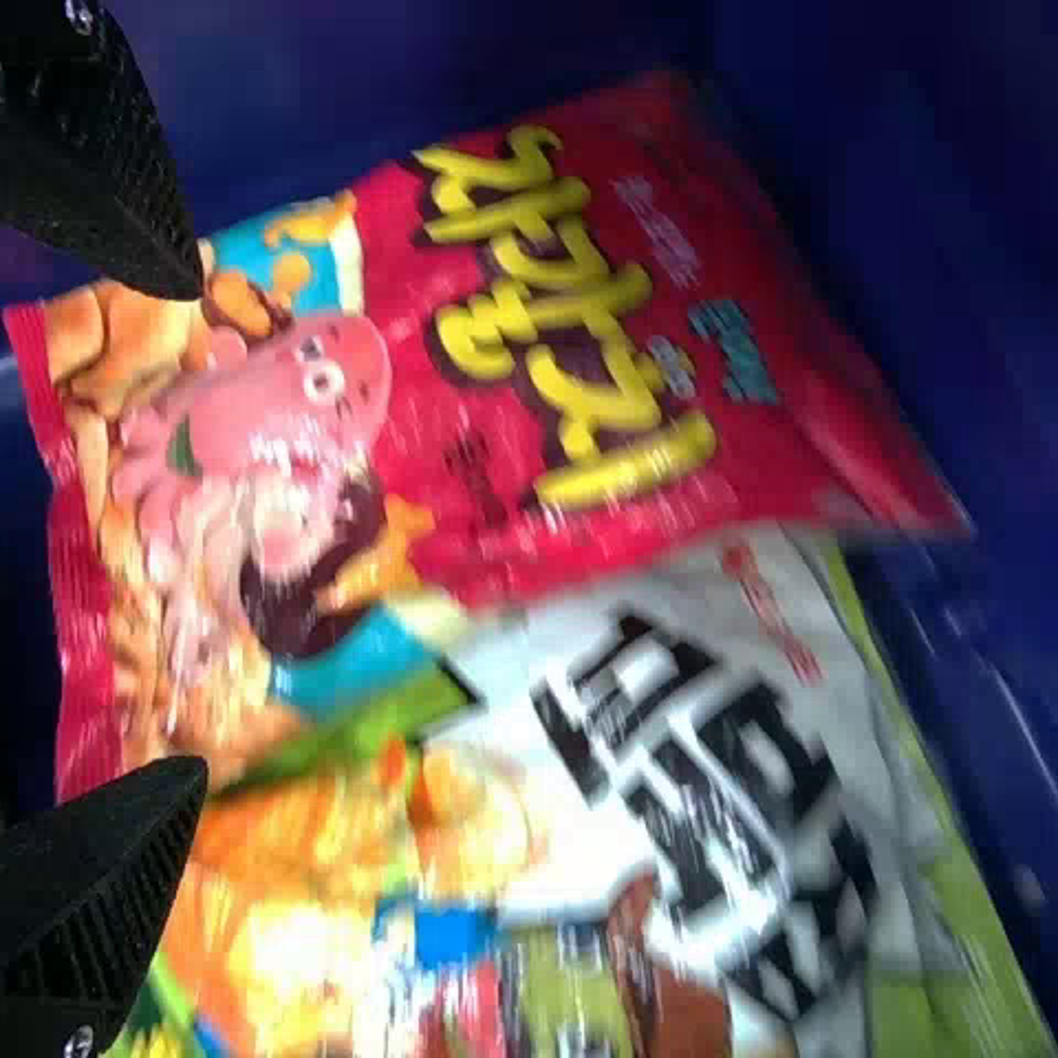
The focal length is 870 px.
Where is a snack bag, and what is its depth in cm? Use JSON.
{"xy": [481, 375], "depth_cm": 21.1}
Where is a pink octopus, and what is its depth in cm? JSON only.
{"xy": [241, 457], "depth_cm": 21.7}
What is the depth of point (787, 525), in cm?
20.2
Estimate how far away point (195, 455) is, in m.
0.220
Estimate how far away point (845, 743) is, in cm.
21.7
